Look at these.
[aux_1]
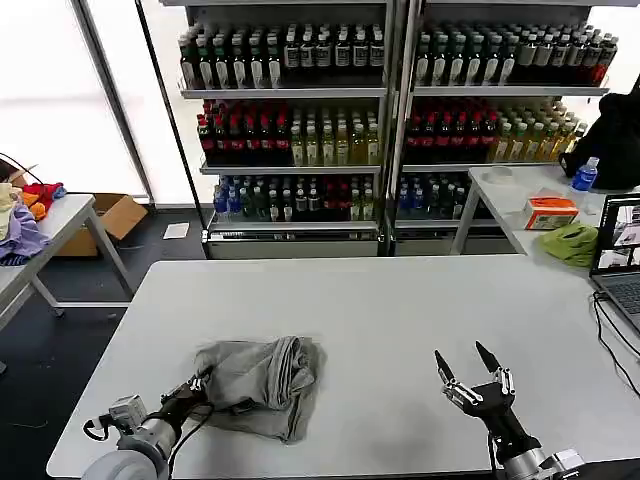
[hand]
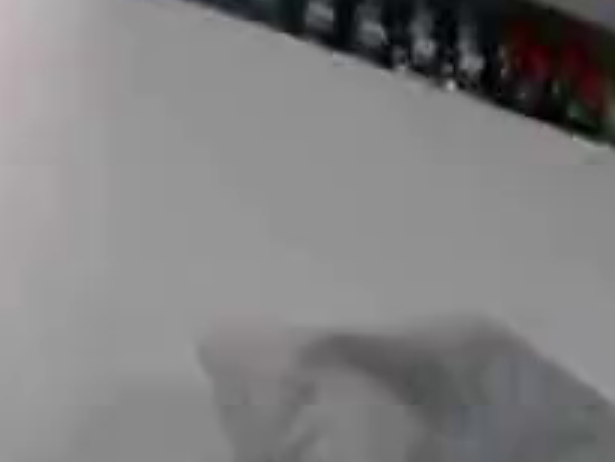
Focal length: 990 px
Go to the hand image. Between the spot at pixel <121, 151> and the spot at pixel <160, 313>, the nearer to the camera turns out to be the spot at pixel <160, 313>.
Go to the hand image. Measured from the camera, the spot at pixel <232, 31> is 55.4 centimeters away.
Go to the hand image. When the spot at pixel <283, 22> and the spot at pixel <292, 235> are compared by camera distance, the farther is the spot at pixel <283, 22>.
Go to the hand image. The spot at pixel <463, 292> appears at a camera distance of 39.2 centimeters.
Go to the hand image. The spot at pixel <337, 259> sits 38.5 centimeters from the camera.
